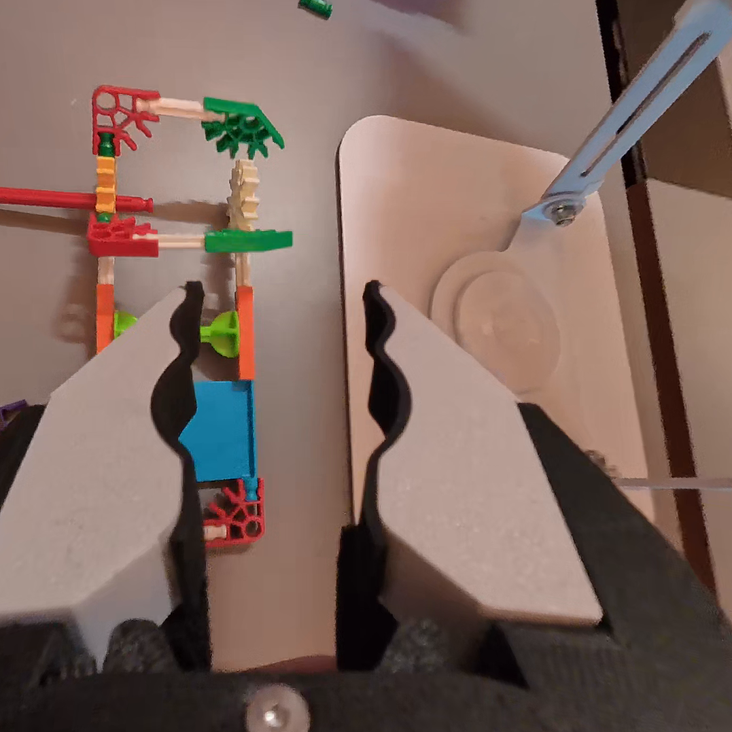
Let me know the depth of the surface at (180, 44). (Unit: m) About 0.24m
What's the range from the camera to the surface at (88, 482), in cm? About 7cm
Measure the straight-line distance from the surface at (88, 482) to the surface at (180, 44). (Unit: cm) About 25cm
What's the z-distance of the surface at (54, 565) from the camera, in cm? About 6cm
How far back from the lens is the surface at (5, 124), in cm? About 20cm
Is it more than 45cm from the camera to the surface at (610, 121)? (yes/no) No
